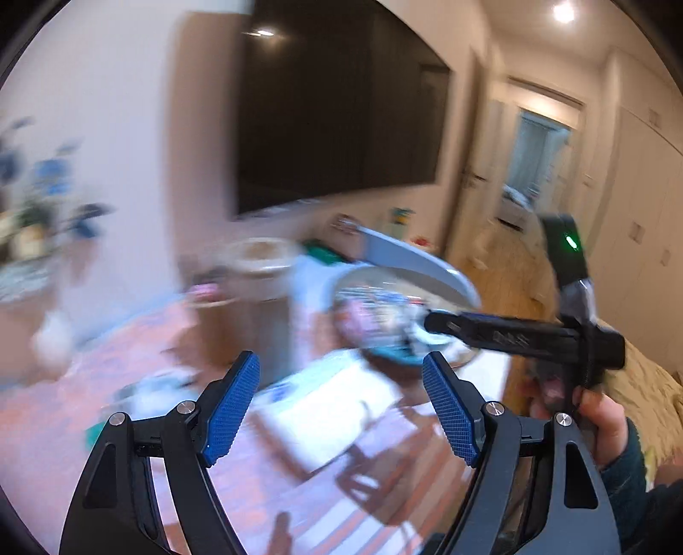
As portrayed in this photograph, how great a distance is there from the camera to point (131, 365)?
293 mm

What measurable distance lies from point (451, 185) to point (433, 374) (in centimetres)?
176.1

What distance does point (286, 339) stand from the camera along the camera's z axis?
259mm

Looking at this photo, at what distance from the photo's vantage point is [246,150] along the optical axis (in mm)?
352

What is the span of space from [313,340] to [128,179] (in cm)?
40.6

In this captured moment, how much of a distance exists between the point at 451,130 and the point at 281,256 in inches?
56.96

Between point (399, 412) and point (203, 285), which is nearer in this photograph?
point (203, 285)

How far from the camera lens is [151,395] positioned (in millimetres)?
231

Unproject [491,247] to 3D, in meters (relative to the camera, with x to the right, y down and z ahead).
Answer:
(2.136, -0.524, 3.221)

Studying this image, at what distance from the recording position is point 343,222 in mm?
631

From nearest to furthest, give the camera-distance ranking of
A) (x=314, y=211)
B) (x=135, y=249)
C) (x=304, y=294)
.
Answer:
(x=135, y=249) < (x=304, y=294) < (x=314, y=211)

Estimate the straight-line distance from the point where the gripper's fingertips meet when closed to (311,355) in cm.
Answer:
26.3

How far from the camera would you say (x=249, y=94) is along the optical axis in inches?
11.91

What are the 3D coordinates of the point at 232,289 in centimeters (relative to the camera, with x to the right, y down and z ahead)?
(-9.2, 0.4, 21.3)

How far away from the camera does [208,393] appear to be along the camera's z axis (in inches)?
3.12

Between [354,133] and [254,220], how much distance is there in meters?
0.299

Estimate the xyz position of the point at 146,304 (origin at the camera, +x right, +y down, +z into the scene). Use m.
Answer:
(-0.375, 0.038, 0.409)

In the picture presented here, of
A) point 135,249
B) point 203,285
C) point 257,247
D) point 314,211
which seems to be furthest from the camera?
point 314,211

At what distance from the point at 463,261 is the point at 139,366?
8.912 ft

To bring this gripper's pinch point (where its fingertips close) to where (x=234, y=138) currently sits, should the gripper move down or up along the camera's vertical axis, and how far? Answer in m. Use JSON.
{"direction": "up", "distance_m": 0.254}

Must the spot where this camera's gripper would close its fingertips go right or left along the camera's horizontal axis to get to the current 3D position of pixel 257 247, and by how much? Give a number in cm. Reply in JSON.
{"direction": "left", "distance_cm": 7.3}

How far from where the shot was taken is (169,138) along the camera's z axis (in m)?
0.316

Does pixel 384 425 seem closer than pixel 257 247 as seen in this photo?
No

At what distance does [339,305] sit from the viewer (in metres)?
0.405

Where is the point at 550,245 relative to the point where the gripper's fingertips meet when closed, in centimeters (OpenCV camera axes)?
(14.8, -6.3, 0.7)

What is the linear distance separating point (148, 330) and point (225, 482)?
0.928 feet

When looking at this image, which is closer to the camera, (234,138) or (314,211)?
(234,138)
